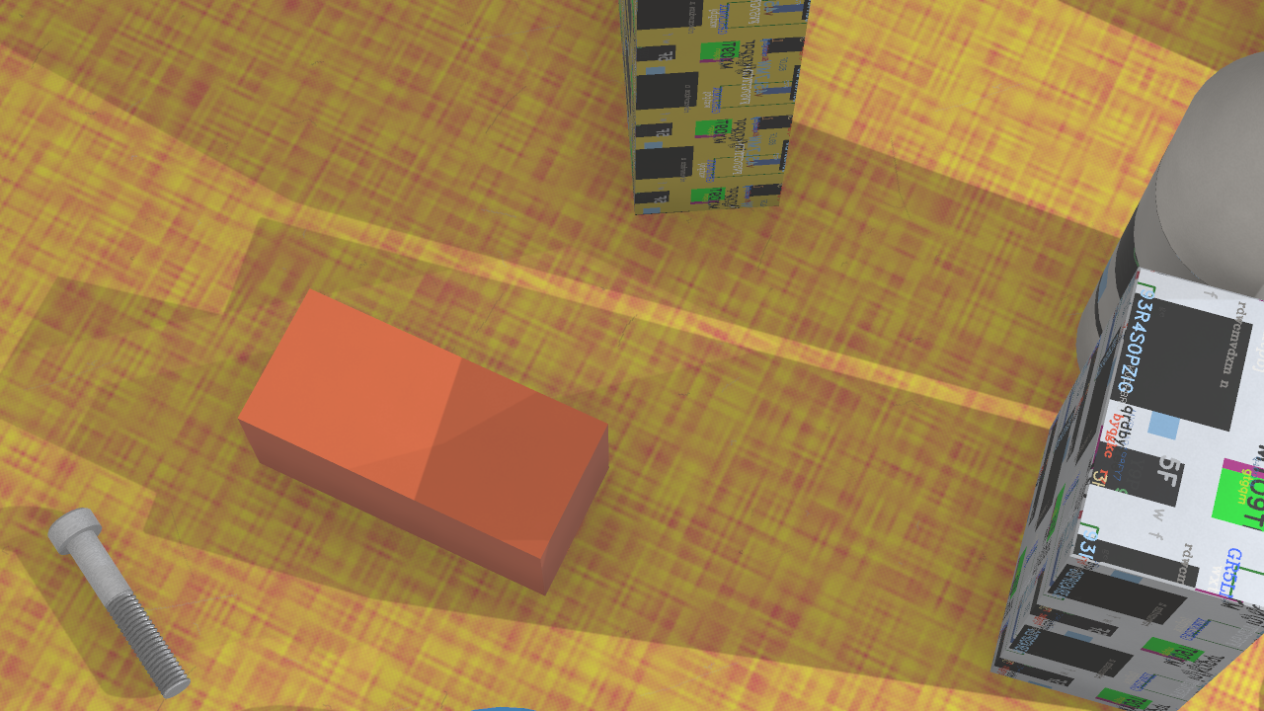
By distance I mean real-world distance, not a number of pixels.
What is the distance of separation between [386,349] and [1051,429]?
25.7 centimetres

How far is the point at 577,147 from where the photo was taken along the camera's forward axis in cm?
97.2

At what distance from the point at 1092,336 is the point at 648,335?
6.76 inches

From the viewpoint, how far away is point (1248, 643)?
0.771 m

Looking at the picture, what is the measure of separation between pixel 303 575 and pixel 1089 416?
0.307 m

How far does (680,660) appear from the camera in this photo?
90.3 cm

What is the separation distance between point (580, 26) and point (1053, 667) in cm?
32.7

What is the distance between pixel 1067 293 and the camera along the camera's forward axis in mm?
952

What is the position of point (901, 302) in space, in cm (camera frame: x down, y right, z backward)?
(-2.1, 10.6, -95.1)

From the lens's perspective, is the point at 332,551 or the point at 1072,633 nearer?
the point at 1072,633

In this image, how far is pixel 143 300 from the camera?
0.950 m

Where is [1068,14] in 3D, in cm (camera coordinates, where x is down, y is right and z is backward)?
(-14.1, 18.0, -99.3)

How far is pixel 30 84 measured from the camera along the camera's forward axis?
0.981m

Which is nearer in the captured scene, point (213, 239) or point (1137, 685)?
point (1137, 685)

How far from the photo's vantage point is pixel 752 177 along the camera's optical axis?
0.934m

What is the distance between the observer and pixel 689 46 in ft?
2.706

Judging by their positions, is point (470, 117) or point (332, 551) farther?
point (470, 117)
